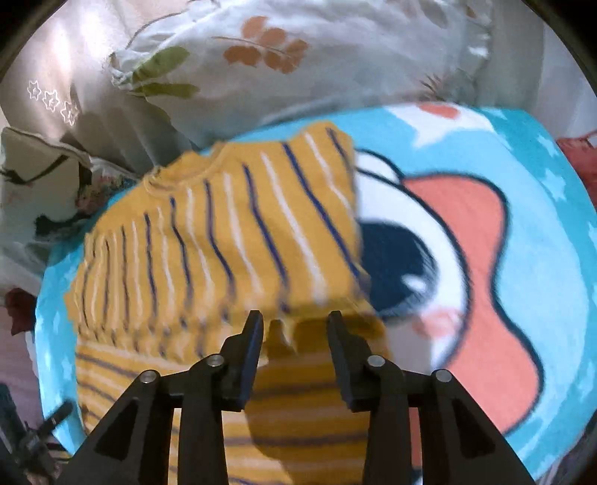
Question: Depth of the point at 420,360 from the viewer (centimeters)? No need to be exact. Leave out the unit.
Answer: 15

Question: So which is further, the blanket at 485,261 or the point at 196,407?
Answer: blanket at 485,261

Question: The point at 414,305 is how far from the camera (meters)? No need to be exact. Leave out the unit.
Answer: 0.17

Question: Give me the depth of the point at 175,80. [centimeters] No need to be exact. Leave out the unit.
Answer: 17

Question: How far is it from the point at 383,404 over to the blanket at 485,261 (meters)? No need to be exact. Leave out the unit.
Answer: 0.20

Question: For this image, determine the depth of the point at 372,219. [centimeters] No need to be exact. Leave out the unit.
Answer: 22

